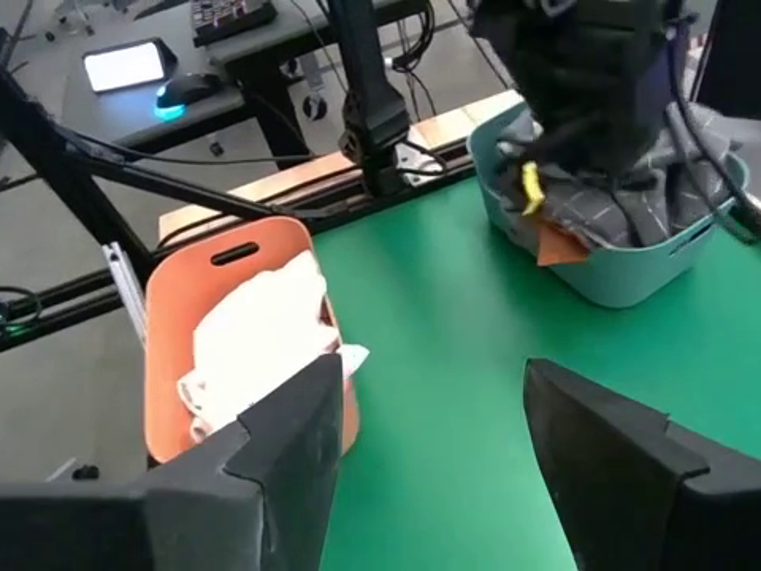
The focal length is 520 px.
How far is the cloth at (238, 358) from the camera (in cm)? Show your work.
Physical size ≈ 16.3 cm
Edges: (177, 388), (322, 318)
Size in the image = sqrt((322 - 177)^2 + (388 - 318)^2) = 161 px
Depth = focal length * physical size / size in the image = 520 * 16.3 / 161 = 52.6 cm
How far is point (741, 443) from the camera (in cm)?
46.1
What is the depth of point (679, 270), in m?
0.547
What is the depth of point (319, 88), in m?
2.540
